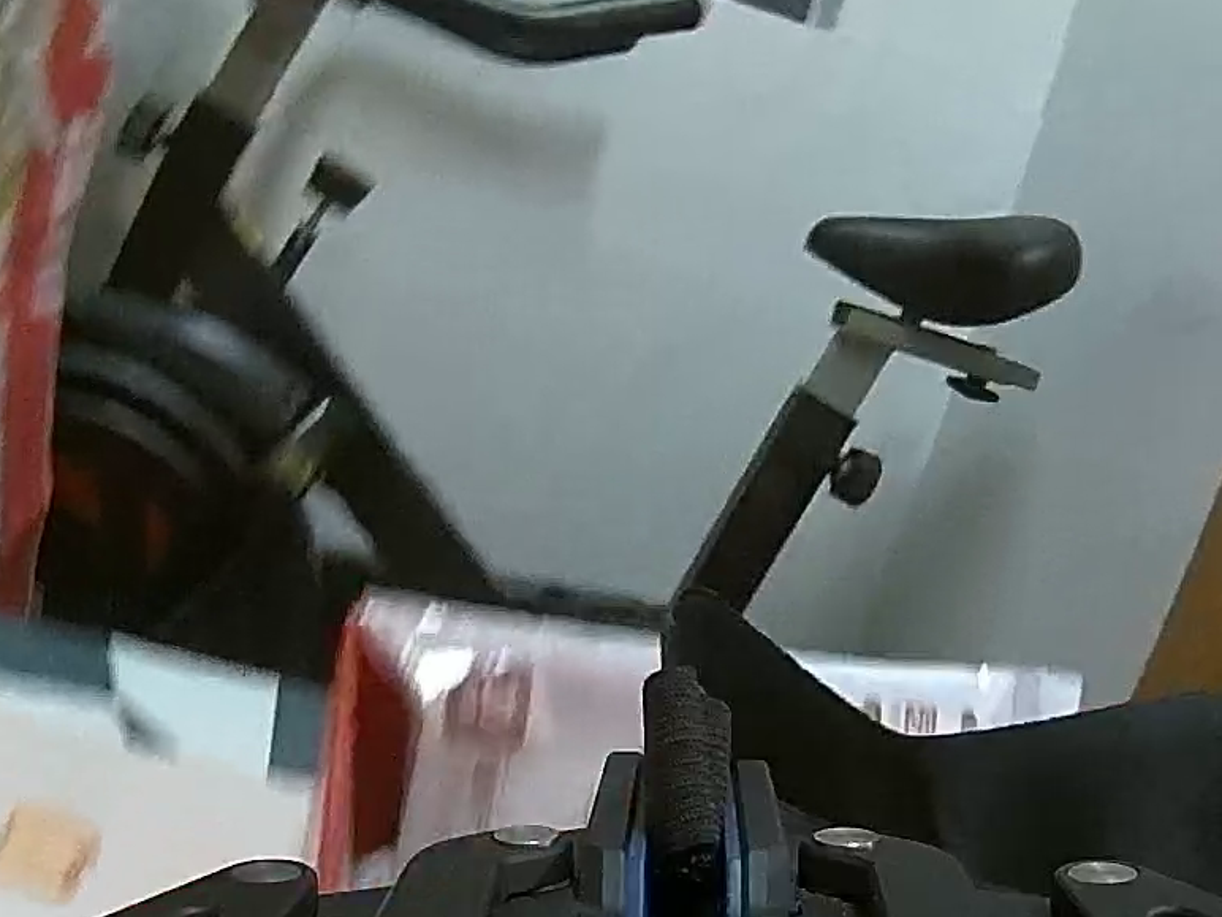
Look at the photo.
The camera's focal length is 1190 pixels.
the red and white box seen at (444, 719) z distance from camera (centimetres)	38.3
